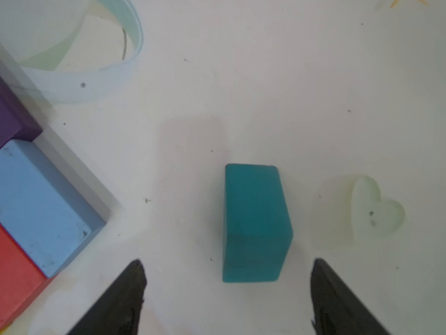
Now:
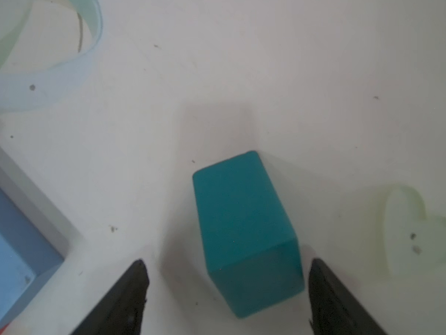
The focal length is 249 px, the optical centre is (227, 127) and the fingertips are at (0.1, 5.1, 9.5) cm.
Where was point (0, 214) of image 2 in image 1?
[60, 184]
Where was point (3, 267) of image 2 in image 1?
[65, 223]
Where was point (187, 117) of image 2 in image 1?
[209, 118]
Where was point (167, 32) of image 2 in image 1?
[195, 49]
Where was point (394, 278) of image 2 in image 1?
[355, 243]
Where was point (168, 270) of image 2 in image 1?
[190, 233]
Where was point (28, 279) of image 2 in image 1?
[85, 233]
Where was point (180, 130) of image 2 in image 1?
[203, 127]
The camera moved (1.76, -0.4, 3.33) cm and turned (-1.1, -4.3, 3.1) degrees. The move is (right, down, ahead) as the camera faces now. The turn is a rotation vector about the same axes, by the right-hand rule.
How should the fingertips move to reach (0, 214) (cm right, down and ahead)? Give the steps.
Match in image 1: (60, 184)
Lens distortion: small
Corrected for the turn = (60, 184) rotated by (1.1, 4.3, -3.1) degrees = (89, 185)
Parallax in x = 89 − 0 = 89 px
Pixels from centre = 89 − 227 = -138 px
Depth = (focal length × move right − pixels from centre × move ahead) / parallax = (249 × 1.76 − (-138) × 3.33) / 89 = (438.24 − (-459.54)) / 89 = 897.78 / 89 = 10.1 cm
Right of the camera ≈ -9.2 cm
Down from the camera ≈ 3.3 cm
From the fingertips = (right, down, depth) − fingertips = (-9.2, 3.3, 10.1) − (0.1, 5.1, 9.5) = (-9.3, -1.8, 0.6) cm
Would the fingertips close on that exact spot? no
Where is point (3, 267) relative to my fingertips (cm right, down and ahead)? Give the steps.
Match in image 1: (65, 223)
Lens distortion: small
Corrected for the turn = (65, 223) rotated by (1.1, 4.3, -3.1) degrees = (96, 221)
Parallax in x = 96 − 3 = 93 px
Pixels from centre = 96 − 227 = -131 px
Depth = (focal length × move right − pixels from centre × move ahead) / parallax = (249 × 1.76 − (-131) × 3.33) / 93 = (438.24 − (-436.23)) / 93 = 874.47 / 93 = 9.4 cm
Right of the camera ≈ -8.5 cm
Down from the camera ≈ 4.9 cm
From the fingertips = (right, down, depth) − fingertips = (-8.5, 4.9, 9.4) − (0.1, 5.1, 9.5) = (-8.6, -0.2, -0.1) cm
Would the fingertips close on that exact spot? no
